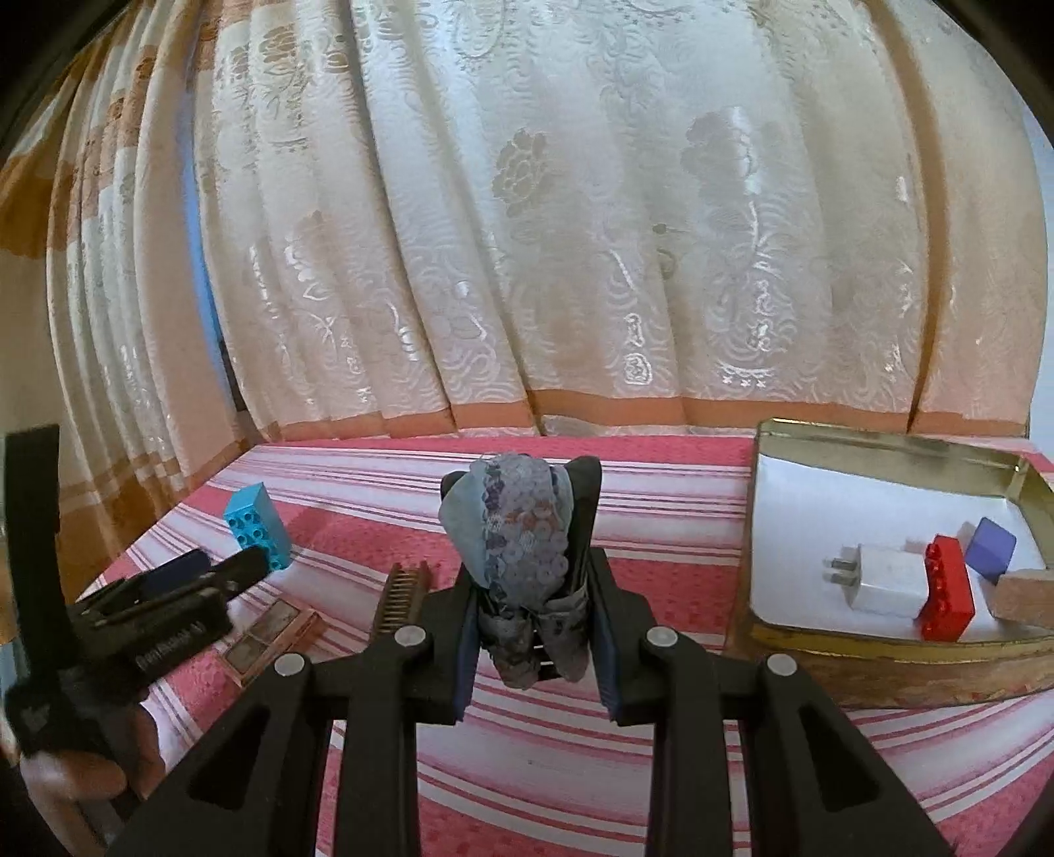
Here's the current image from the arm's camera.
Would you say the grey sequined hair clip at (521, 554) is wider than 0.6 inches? Yes.
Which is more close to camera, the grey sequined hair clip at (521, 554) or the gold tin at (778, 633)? The grey sequined hair clip.
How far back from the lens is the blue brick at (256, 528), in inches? 10.0 inches.
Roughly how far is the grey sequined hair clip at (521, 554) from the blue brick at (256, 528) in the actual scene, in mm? 268 millimetres.
